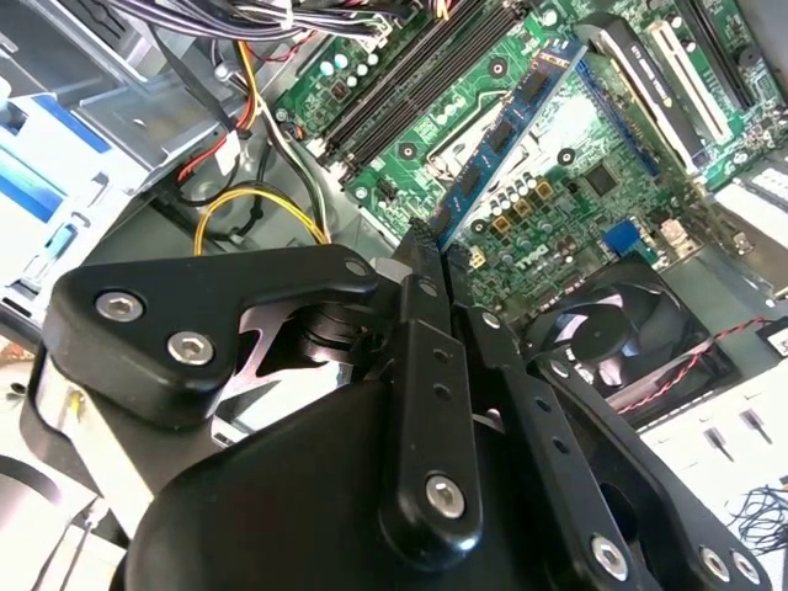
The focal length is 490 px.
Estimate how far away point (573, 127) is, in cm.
31.4
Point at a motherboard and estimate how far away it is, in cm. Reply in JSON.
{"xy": [671, 104], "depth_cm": 23.9}
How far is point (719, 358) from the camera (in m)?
0.237
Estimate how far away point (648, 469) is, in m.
0.090
